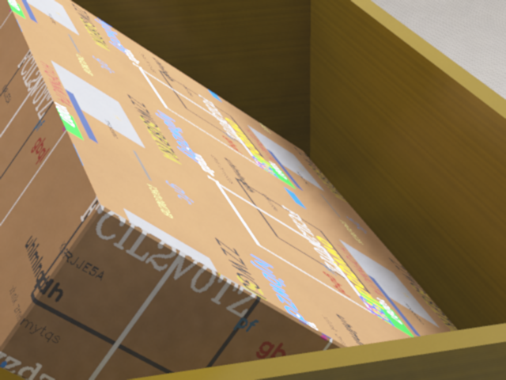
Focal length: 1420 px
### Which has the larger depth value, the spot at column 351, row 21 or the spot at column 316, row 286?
the spot at column 351, row 21

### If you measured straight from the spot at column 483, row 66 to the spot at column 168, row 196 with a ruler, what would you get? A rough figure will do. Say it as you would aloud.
three hundred seventeen centimetres

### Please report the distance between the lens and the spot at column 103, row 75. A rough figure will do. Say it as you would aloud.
fifty-three centimetres

